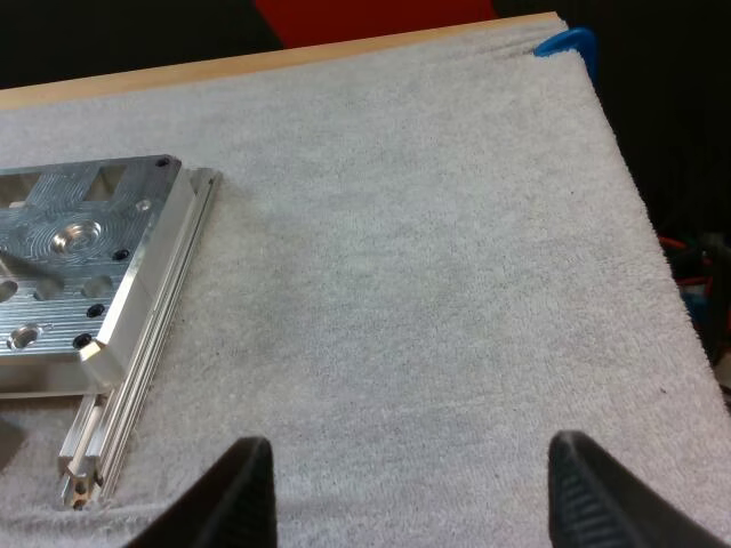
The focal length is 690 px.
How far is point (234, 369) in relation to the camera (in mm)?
429

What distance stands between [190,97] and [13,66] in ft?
1.823

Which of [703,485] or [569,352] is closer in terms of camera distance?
[703,485]

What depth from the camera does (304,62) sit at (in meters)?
0.696

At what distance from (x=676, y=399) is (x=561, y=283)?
3.96 inches

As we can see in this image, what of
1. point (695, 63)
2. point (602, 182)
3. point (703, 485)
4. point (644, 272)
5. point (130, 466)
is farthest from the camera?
point (695, 63)

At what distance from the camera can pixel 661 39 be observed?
996 millimetres

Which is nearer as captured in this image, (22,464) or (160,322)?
(22,464)

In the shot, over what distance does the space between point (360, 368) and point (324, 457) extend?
0.199 feet

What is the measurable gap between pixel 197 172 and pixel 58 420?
8.84 inches

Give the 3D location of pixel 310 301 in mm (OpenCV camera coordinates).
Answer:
(-43, 11, 460)

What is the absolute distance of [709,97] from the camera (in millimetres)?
1059

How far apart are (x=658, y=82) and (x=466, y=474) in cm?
87.9

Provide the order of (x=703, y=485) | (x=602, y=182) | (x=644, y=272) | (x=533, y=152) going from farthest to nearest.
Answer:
(x=533, y=152)
(x=602, y=182)
(x=644, y=272)
(x=703, y=485)

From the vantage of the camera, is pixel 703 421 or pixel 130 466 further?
pixel 130 466

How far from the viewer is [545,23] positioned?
675mm

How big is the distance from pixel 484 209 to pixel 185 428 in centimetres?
25.2

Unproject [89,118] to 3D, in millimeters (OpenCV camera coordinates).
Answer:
(-274, -161, 674)

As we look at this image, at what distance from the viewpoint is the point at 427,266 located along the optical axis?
0.466 meters

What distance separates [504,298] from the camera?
43.6 centimetres

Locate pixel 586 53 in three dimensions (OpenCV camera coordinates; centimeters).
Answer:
(19.5, -21.4, 64.4)

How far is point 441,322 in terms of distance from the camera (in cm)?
43.1

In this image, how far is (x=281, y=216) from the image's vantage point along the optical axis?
528 mm
